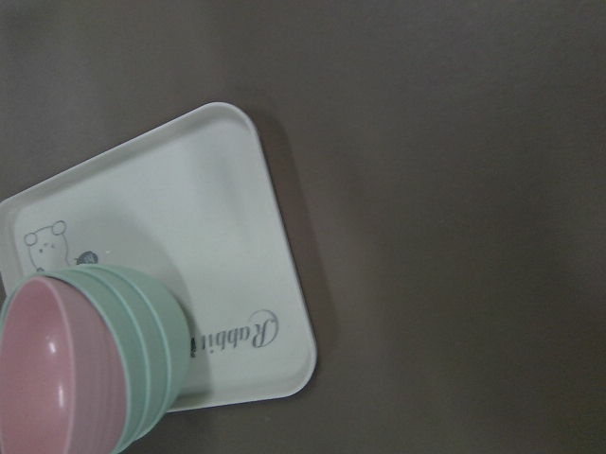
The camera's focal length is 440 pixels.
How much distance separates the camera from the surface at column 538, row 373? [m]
0.262 meters
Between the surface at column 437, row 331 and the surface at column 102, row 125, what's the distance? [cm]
31.6 centimeters
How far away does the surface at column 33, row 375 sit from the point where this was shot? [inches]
12.6 inches
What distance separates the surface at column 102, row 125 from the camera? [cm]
37.6 centimeters
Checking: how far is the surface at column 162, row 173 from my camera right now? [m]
0.354 meters
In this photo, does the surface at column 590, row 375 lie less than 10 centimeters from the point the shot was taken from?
No
